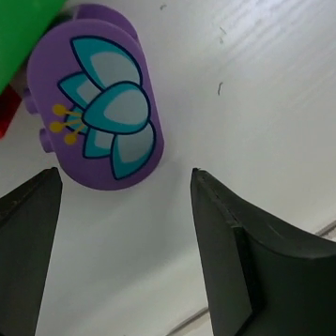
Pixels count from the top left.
required lateral move for the green brick at (19, 4) ... left
the teal flower at (105, 108) from gripper fingertips (cm) ... 3.8
estimated depth of the green brick at (19, 4) (cm) ... 10.4
